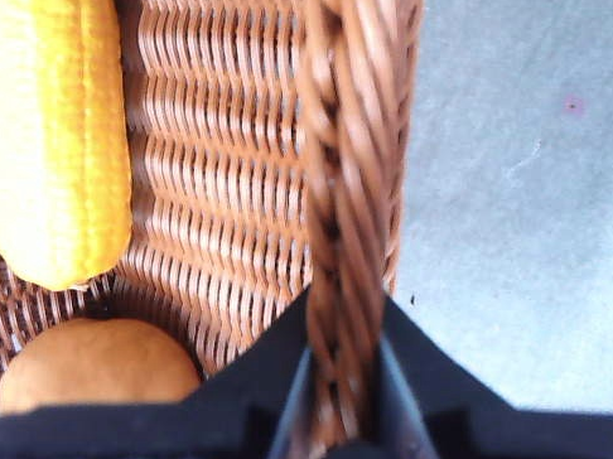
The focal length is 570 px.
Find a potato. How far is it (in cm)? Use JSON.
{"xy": [93, 365], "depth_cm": 19.6}
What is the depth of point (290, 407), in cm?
8.0
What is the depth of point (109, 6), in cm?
19.5
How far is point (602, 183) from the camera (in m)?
0.289
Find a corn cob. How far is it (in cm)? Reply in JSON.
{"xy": [57, 88], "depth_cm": 18.4}
